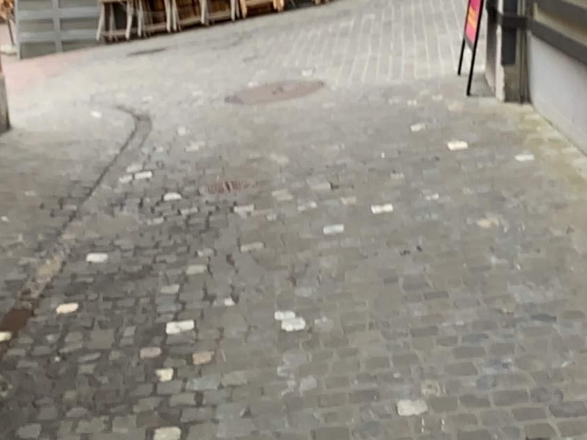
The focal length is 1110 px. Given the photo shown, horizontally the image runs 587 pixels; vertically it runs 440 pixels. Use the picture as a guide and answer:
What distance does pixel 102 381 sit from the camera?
3.72 m

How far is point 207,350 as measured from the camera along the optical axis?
384 centimetres

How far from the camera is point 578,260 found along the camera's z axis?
4.28 meters

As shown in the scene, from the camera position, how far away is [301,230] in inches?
190

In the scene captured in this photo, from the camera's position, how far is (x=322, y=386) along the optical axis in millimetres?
3496

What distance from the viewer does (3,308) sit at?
14.6ft

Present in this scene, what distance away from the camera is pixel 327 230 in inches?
189
